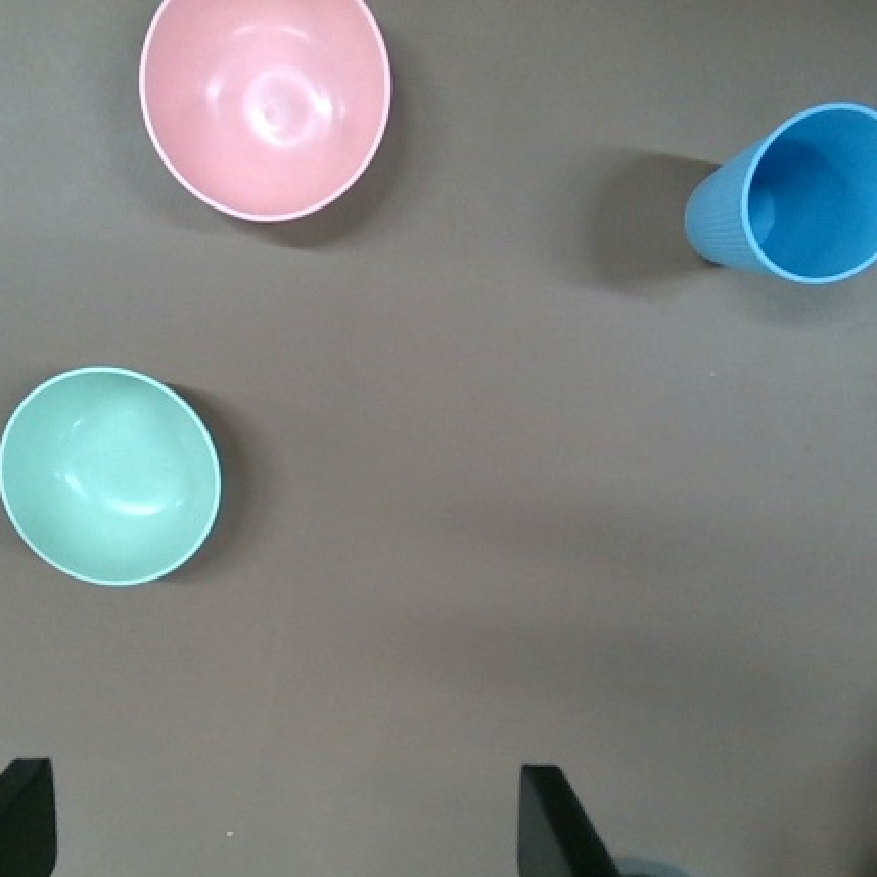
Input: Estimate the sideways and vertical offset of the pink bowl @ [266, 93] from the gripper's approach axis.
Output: 3.3 cm left and 26.1 cm up
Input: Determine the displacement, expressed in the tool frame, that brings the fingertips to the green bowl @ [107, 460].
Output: 14.5 cm left, 3.9 cm up and 37.0 cm forward
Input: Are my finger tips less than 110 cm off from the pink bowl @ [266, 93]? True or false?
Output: true
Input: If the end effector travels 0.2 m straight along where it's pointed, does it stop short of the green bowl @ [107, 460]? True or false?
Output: true
